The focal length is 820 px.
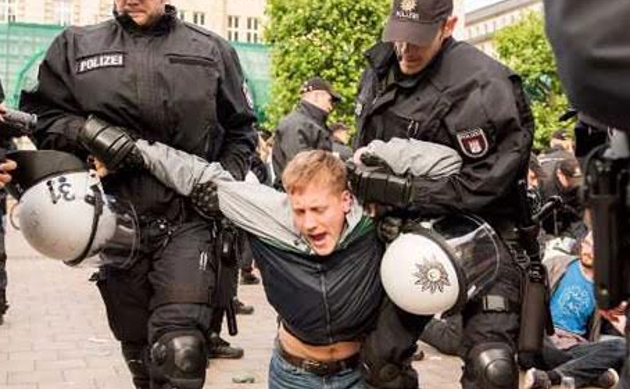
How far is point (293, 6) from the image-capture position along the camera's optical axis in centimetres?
3991

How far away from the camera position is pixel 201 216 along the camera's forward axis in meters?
3.36

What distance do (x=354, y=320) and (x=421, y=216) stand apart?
1.88 feet

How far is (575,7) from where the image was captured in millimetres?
1259

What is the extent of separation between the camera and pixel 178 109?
3348 mm

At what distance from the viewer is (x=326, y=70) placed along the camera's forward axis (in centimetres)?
3834

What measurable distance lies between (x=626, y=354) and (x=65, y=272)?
10360 millimetres

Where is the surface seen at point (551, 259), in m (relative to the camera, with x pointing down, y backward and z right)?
(0.51, -6.52, 1.87)

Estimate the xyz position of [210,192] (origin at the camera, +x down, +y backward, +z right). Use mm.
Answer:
(-8, -3297, -425)

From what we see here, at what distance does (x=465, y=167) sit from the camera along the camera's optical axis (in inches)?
129

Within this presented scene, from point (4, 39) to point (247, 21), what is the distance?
1298 inches

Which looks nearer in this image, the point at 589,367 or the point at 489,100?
the point at 489,100

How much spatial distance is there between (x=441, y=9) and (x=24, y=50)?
4060 cm

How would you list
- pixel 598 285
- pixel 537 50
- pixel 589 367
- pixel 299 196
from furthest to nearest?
pixel 537 50 > pixel 589 367 > pixel 299 196 > pixel 598 285

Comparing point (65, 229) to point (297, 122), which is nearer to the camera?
point (65, 229)

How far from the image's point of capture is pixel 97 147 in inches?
124

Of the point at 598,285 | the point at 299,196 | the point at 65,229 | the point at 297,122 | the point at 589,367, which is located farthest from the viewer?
the point at 297,122

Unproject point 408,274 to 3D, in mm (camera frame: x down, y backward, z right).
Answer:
(300, -3066, 351)

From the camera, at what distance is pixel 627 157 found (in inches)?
58.0

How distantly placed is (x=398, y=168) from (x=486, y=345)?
0.77m

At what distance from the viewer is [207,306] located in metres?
3.20

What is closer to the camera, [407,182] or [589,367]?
[407,182]

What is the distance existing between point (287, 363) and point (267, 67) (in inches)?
1706
